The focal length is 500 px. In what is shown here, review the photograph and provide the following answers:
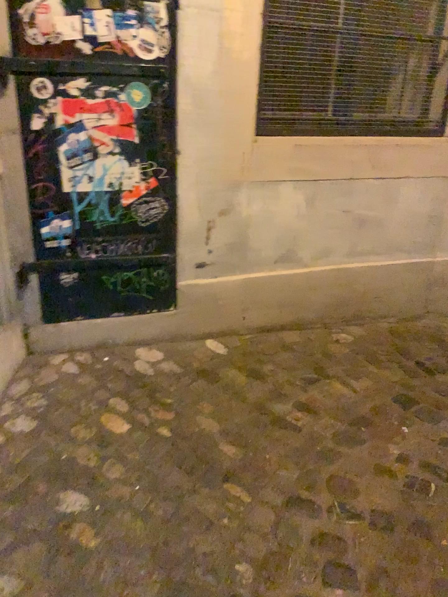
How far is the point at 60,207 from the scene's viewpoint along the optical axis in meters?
1.95

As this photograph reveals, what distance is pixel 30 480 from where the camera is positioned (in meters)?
1.54

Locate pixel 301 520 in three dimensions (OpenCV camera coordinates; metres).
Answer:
(0.23, 0.68, 1.48)

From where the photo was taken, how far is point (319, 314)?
2.57 m

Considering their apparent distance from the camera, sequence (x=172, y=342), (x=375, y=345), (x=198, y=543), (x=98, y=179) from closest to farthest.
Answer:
(x=198, y=543)
(x=98, y=179)
(x=172, y=342)
(x=375, y=345)

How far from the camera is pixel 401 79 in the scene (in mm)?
2465

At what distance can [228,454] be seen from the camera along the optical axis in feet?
5.64

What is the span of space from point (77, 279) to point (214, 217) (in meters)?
0.65

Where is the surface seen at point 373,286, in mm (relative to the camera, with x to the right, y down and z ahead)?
(794, -27, 2631)

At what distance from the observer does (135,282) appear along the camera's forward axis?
2.16 m

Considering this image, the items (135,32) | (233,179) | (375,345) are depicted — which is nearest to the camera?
(135,32)

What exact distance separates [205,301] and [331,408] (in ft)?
2.43

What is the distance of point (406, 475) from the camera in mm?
1644

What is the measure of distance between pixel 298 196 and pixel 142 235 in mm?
744

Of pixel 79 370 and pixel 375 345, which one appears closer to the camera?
pixel 79 370

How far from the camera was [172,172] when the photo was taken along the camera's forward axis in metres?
2.05

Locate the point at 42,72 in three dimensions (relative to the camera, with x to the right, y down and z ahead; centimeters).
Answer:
(-64, -77, 175)

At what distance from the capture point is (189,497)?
154 centimetres

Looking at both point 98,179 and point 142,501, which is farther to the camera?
point 98,179

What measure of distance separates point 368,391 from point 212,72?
1450mm

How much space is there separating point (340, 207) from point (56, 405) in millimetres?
1547

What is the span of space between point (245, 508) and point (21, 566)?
2.08ft
